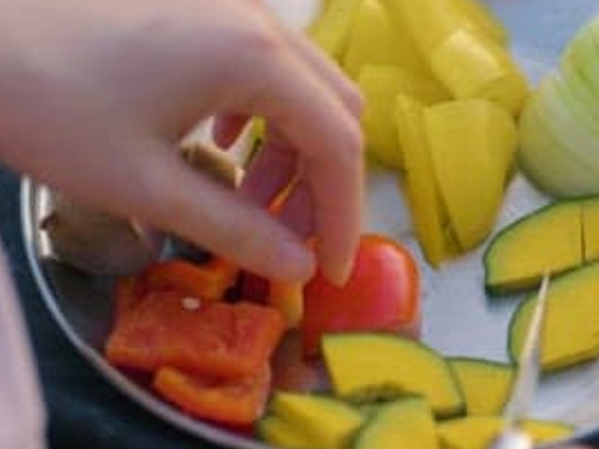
Looking through the camera, the yellow vegetable slice near <423, 186> is about 0.72 m away.
Physically, the yellow vegetable slice near <423, 186> is about 0.06 m in length.
